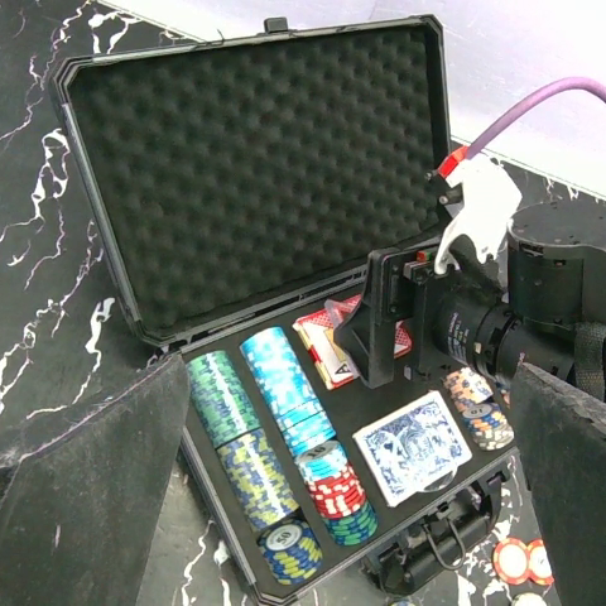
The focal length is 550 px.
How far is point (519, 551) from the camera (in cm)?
51.6
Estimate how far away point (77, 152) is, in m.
0.36
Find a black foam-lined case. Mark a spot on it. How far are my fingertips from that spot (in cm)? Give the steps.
Where the fingertips would meet: at (345, 373), depth ≈ 14.9 cm
Black foam-lined case: at (258, 144), depth ≈ 45.0 cm
Forward = object depth - fingertip depth = 45.0 - 14.9 = 30.1 cm
Right of the fingertips ≈ -7.6 cm
Down from the fingertips ≈ -15.3 cm
Straight-line distance = sqrt(forward^2 + right^2 + down^2) = sqrt(30.1^2 + (-7.6)^2 + (-15.3)^2) = 34.6 cm
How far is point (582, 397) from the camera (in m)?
0.11
